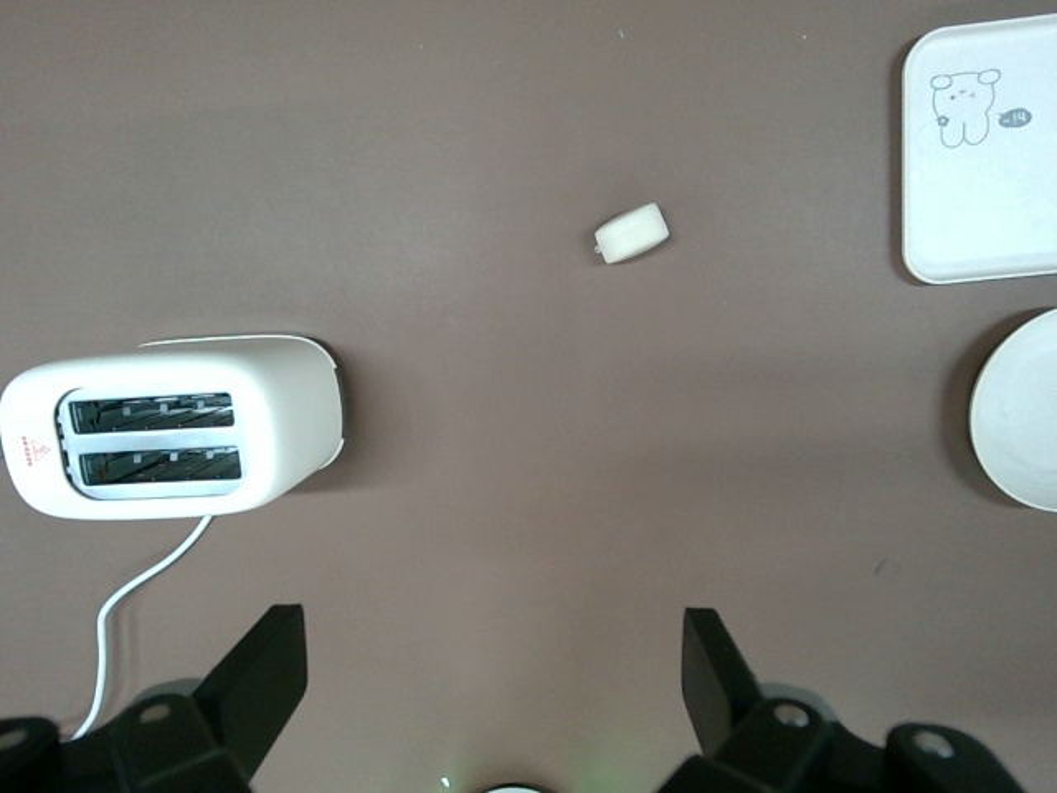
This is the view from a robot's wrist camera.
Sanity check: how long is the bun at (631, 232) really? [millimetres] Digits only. 68
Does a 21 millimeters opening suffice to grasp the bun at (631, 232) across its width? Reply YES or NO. NO.
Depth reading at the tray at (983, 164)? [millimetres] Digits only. 580
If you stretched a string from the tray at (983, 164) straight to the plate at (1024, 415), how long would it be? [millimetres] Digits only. 240
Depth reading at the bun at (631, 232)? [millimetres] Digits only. 572
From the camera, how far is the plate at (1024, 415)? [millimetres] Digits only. 611
